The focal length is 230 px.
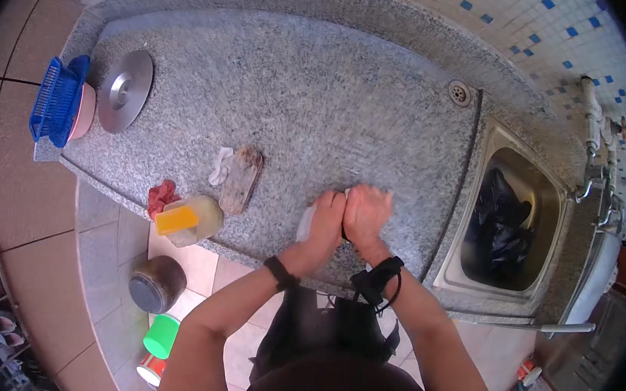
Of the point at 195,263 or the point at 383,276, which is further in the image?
the point at 195,263

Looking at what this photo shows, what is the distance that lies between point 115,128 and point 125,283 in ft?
4.457

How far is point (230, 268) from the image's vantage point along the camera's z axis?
4.815 feet

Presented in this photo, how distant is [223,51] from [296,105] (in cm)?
23.9

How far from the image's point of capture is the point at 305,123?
18.03 inches

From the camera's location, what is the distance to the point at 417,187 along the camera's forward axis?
1.540 feet

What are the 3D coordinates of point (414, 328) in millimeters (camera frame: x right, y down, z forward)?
(165, 213, 302)

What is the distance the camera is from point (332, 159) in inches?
18.25

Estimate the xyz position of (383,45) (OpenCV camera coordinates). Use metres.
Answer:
(0.163, -0.343, 0.433)

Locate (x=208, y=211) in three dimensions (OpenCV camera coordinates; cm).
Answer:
(-20.2, 3.0, 41.5)

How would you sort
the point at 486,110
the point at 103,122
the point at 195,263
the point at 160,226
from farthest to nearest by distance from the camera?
the point at 195,263
the point at 103,122
the point at 486,110
the point at 160,226

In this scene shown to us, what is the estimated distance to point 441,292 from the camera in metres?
0.499

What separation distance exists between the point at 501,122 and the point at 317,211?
55.9cm

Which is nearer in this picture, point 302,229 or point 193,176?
point 302,229

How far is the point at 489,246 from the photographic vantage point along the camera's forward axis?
600mm

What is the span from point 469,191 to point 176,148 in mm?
700

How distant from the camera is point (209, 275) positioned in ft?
4.637

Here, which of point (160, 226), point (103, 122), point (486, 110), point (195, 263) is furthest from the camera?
point (195, 263)

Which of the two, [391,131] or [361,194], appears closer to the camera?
[361,194]

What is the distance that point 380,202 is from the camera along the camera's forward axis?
43.0 cm

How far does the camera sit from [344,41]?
438 millimetres

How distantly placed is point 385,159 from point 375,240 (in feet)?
0.558

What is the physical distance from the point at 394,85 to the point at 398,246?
1.173 ft
